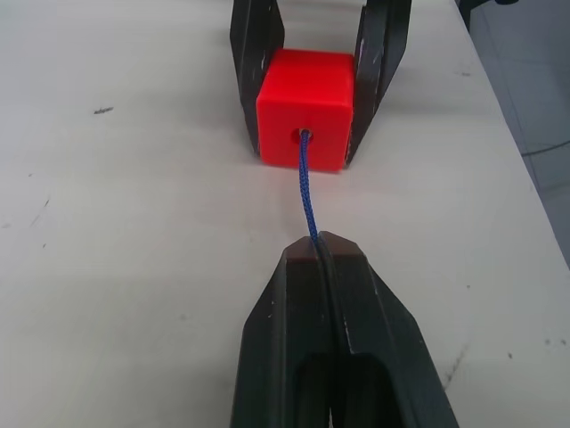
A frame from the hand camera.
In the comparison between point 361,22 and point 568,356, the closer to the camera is point 568,356.
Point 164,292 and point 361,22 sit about 11 centimeters from each other.
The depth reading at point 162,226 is 12 centimeters.
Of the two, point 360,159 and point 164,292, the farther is point 360,159.
